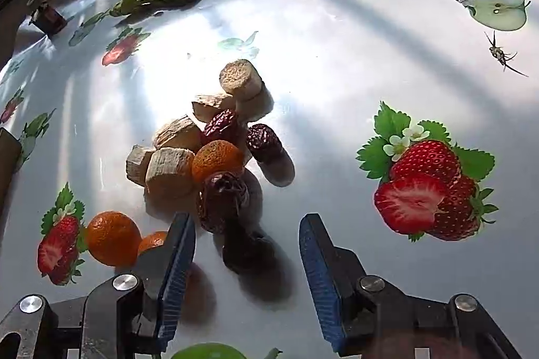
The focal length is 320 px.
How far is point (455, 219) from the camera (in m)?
0.131
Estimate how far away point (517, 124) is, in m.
0.140
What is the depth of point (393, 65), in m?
0.203
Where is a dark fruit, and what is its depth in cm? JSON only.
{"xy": [264, 145], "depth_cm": 18.4}
